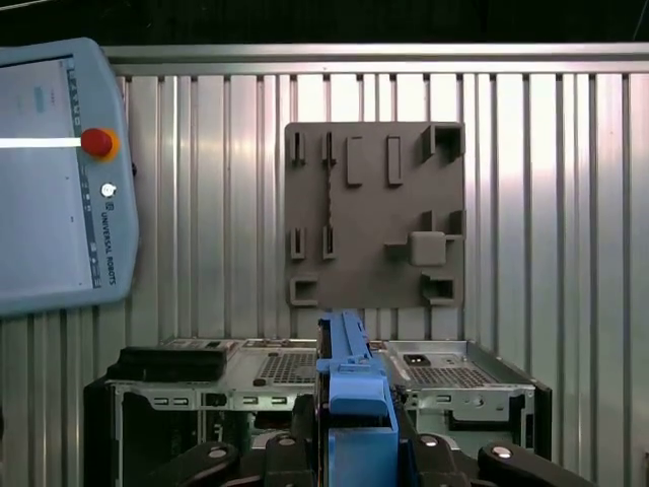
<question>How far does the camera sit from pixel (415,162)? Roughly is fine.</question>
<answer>Approximately 464 millimeters.</answer>
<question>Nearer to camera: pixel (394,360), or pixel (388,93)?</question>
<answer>Pixel (394,360).</answer>
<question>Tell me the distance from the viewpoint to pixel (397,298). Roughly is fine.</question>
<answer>Approximately 469 millimeters.</answer>
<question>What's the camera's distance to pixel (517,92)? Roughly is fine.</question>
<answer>Approximately 473 millimeters.</answer>
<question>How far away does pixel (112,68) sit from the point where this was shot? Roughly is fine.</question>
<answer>Approximately 450 millimeters.</answer>
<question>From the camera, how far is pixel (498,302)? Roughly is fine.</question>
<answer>Approximately 474 millimeters.</answer>
